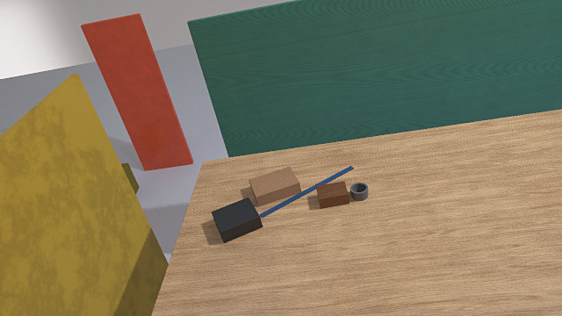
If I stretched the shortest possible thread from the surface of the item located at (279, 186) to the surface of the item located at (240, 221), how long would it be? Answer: 16mm
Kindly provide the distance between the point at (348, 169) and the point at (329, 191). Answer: 134mm
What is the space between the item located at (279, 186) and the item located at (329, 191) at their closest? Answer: 46mm
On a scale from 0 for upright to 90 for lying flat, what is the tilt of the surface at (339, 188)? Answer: 90°
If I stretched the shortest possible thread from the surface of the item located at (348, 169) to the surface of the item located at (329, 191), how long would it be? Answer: 25mm
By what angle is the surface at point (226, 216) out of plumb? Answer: 90°
